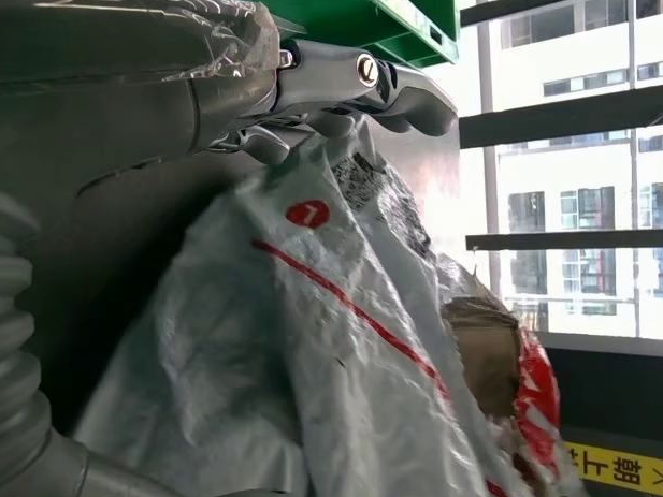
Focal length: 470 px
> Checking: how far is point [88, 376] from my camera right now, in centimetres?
15.7 cm
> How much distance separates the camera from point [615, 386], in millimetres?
245 mm
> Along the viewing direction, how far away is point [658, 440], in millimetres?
236 mm
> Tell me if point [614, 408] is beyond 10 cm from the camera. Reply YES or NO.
YES
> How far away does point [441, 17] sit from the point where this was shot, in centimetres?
30.1 cm
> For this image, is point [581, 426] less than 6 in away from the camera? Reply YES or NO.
NO
